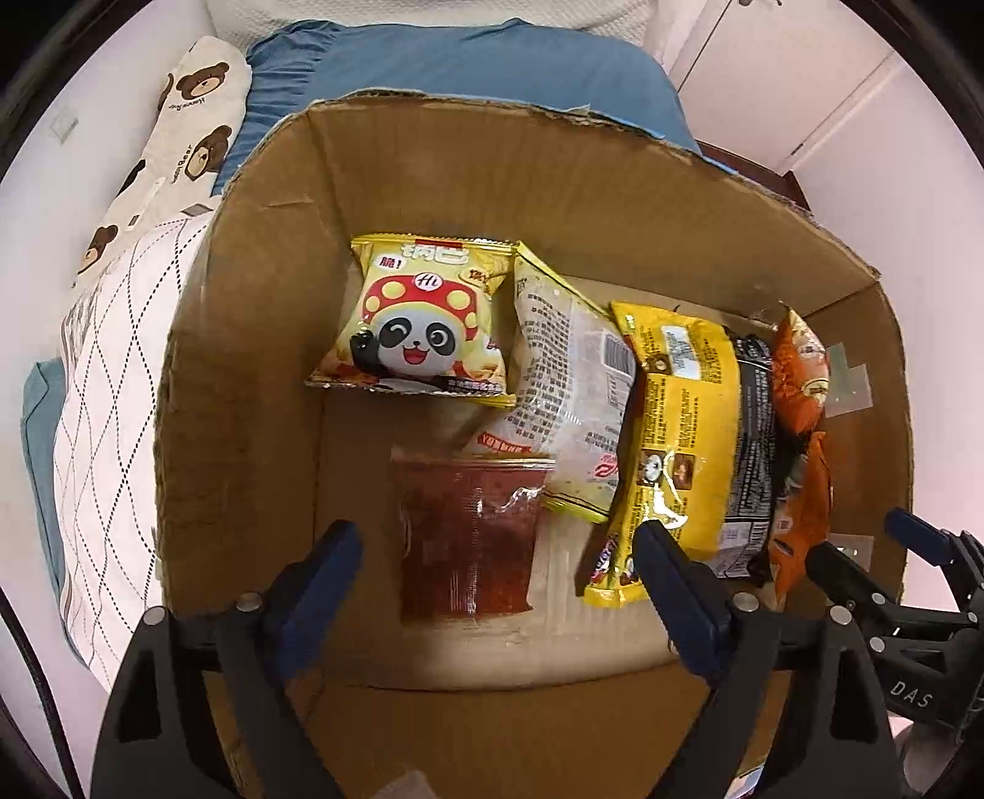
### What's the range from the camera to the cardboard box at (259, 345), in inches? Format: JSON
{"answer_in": 4.2}

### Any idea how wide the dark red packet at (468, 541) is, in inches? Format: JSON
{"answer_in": 2.1}

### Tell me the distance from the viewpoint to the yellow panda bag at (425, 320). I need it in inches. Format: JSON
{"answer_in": 5.4}

